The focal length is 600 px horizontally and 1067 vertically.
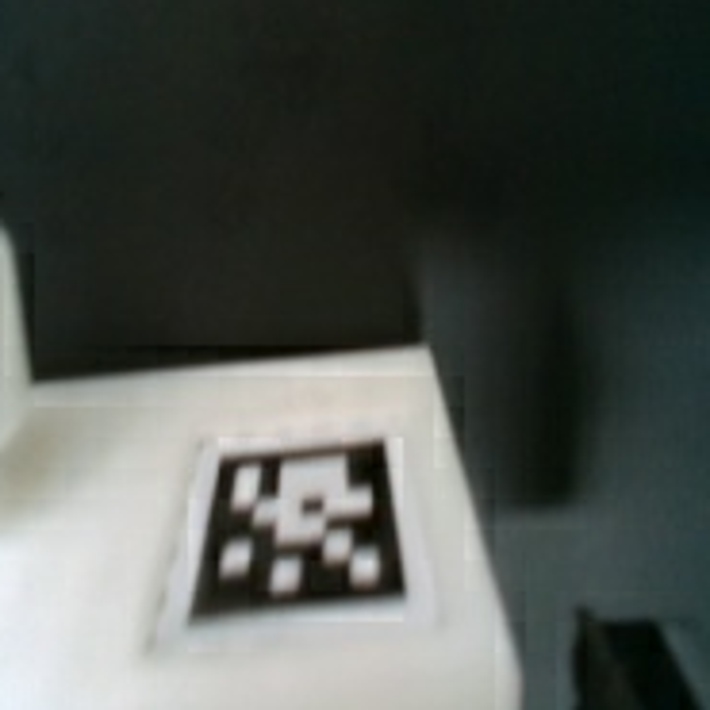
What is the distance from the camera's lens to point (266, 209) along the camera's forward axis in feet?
0.28

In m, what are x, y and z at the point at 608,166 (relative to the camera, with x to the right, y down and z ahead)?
(0.036, -0.015, 0.086)

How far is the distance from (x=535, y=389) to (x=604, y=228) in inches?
0.65

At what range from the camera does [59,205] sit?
8.4 centimetres

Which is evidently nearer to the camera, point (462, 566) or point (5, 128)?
point (462, 566)

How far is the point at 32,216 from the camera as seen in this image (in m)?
0.08

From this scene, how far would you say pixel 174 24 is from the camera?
79 mm

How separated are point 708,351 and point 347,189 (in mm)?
57

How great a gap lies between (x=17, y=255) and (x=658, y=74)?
9.0 centimetres

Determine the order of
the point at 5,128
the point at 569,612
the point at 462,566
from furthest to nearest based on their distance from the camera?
the point at 569,612, the point at 5,128, the point at 462,566

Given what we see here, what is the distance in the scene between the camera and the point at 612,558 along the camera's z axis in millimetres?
101

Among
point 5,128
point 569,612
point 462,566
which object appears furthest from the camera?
point 569,612

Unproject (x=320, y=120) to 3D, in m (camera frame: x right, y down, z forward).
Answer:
(-0.005, -0.018, 0.083)

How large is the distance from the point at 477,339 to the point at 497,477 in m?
0.01

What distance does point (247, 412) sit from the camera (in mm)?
76

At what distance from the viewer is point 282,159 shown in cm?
8.4

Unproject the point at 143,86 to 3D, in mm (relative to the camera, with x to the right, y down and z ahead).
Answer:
(-28, -20, 81)

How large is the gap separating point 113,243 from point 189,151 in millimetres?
14

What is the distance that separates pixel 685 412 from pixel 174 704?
0.08 metres

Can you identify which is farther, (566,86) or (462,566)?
(566,86)

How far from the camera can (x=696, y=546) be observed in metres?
0.10

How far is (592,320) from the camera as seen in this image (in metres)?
0.09
